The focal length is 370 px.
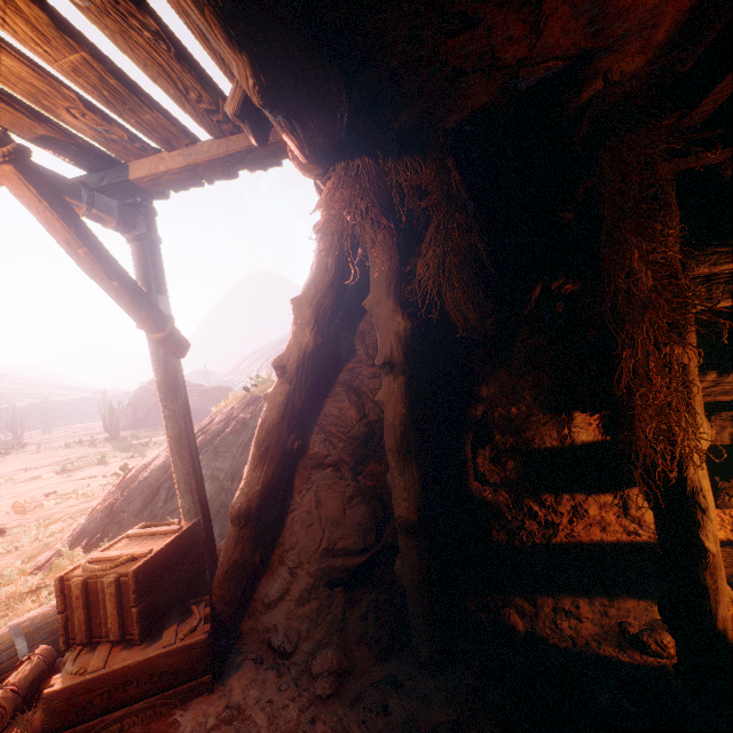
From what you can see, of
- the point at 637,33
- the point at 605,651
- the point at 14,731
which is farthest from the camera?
the point at 605,651

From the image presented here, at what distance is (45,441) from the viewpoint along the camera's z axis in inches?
1300

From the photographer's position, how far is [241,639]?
140 inches

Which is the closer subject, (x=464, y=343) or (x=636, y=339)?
(x=636, y=339)

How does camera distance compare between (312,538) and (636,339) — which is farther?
(312,538)

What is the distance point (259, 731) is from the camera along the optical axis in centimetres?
261

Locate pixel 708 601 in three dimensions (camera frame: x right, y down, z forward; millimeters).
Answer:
(2303, 1585, 2469)

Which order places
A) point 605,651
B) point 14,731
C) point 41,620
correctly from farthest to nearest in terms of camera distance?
point 41,620, point 605,651, point 14,731

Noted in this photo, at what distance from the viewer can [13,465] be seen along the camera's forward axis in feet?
65.3

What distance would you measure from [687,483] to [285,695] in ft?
11.0

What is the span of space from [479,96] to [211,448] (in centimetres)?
635

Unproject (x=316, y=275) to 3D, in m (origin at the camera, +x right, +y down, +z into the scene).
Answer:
(-0.46, -0.84, 3.39)

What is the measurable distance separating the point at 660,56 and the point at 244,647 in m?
5.61

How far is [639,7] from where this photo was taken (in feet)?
6.45

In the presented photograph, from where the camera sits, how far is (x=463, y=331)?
10.9 ft

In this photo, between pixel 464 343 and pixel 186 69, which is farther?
pixel 464 343

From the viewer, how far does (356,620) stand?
327 cm

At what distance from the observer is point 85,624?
9.50 feet

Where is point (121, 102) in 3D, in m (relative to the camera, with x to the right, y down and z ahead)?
(-1.68, -1.82, 2.52)

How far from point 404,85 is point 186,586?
454cm

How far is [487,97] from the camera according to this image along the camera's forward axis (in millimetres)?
2424

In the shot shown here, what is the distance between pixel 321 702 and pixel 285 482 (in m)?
1.74

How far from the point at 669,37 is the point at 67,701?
19.3 feet
